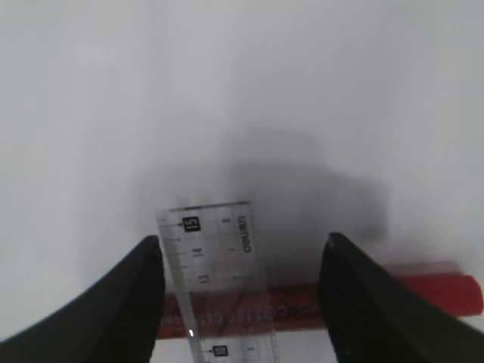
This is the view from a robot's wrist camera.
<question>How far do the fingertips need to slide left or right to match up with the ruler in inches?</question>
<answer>0.3 inches to the left</answer>
